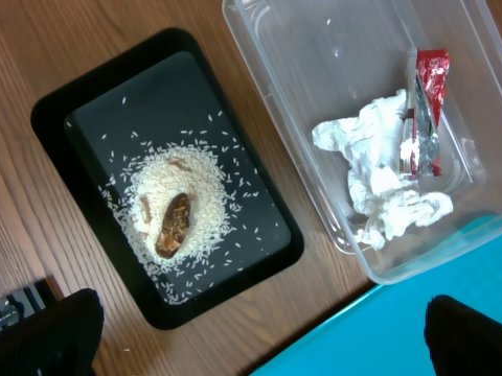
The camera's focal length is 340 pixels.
Prompt: Edge to edge, how wide is the black tray (mm)?
Response: 193 mm

Prompt: Longest side of the black tray — how long (mm)?
Response: 282 mm

